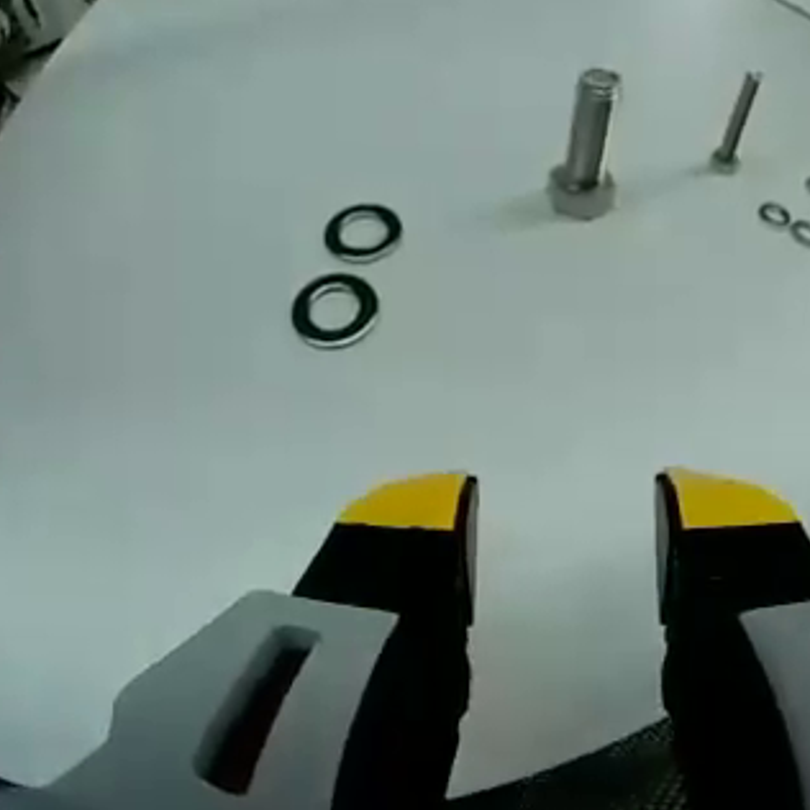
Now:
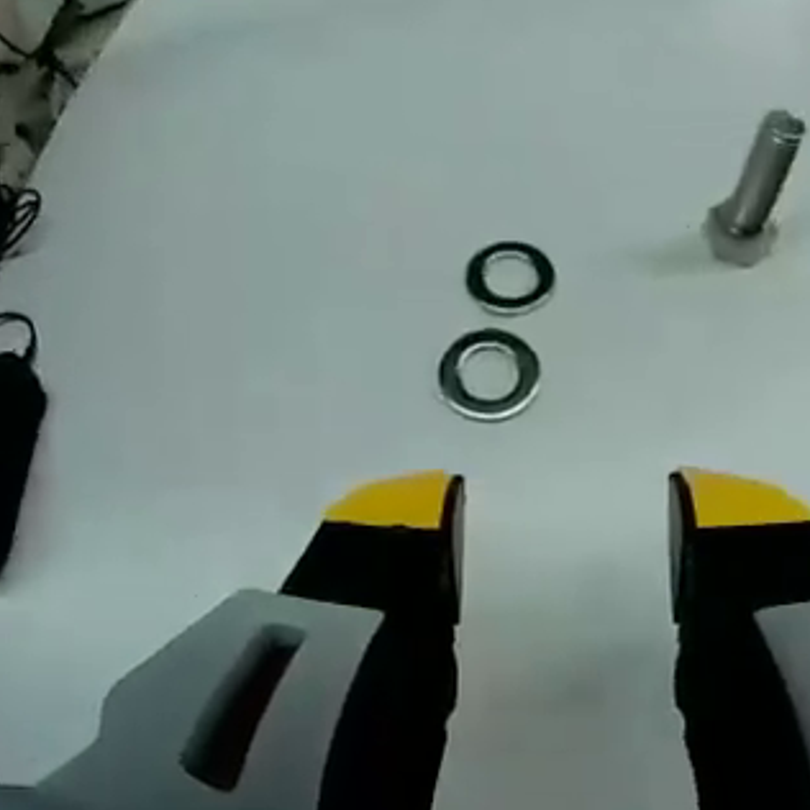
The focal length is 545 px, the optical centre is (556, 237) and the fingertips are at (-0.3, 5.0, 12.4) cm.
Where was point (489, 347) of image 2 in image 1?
[335, 288]
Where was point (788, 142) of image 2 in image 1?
[604, 94]
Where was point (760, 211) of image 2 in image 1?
[592, 164]
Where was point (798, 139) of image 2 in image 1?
[612, 89]
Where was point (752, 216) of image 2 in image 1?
[587, 170]
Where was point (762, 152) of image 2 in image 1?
[585, 108]
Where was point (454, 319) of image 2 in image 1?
[310, 267]
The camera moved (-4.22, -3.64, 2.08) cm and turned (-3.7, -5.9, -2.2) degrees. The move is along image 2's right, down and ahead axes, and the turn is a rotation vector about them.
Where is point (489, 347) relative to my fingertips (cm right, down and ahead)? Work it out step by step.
In image 1: (335, 288)
Lens distortion: small
Without the rotation = (335, 288) rotated by (3.7, 5.9, 2.2) degrees = (398, 244)
Shift in y = 244 − 347 = -103 px
Pixels from centre = 244 − 237 = 7 px
Depth = (focal length × move down − pixels from centre × move ahead) ÷ shift = (545 × (-3.64) − 7 × 2.08) ÷ (-103) = (-1983.8 − 14.56) ÷ (-103) = -1998.36 ÷ (-103) = 19.4 cm
Right of the camera = (x − centre x) × depth ÷ focal length = (489 − 556) × 19.4 ÷ 545 = -2.4 cm
Down from the camera = (y − centre y) × depth ÷ focal length = (347 − 237) × 19.4 ÷ 545 = 3.9 cm
From the fingertips = (right, down, depth) − fingertips = (-2.4, 3.9, 19.4) − (-0.3, 5.0, 12.4) = (-2.1, -1.1, 7.0) cm
Between the fingers? no
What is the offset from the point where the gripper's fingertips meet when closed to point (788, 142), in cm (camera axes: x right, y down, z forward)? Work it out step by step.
In image 1: (604, 94)
Lens distortion: too large to triangulate
Estimated depth ≈ 19.1 cm
Right of the camera ≈ 8.8 cm
Down from the camera ≈ -3.6 cm
From the fingertips = (right, down, depth) − fingertips = (8.8, -3.6, 19.1) − (-0.3, 5.0, 12.4) = (9.1, -8.6, 6.7) cm
Between the fingers? no
